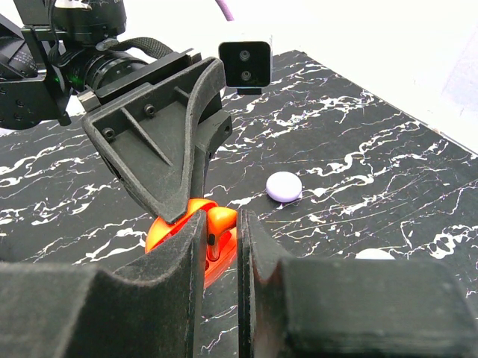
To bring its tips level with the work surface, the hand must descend 19.8 centimeters.
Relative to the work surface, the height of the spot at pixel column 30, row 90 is 21.5 centimeters.
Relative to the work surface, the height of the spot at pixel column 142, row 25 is 12.4 centimeters.
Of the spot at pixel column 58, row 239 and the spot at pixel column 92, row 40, the spot at pixel column 92, row 40 is higher.
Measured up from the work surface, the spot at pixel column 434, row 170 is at 0.0 centimeters.
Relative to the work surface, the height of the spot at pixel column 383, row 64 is 4.6 centimeters.
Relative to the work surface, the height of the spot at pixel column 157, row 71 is 23.1 centimeters.
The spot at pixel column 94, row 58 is 23.1 centimeters above the work surface.
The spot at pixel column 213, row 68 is 22.8 centimeters above the work surface.
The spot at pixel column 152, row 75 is 23.0 centimeters above the work surface.
